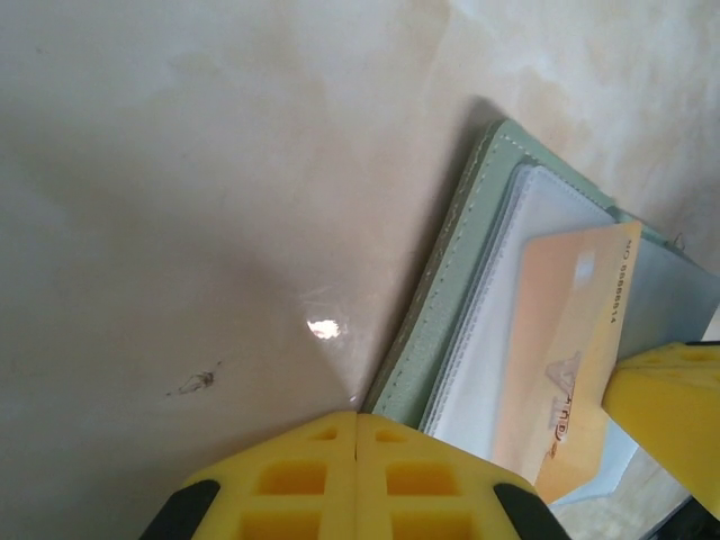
What's the range from the camera to the surface at (375, 325)? Roughly is fine. -> 9 cm.
What's the range from the camera to the surface at (397, 442)? Roughly is fine. -> 8 cm.
What's the range from the camera to the surface at (226, 479)? Roughly is fine. -> 6 cm.
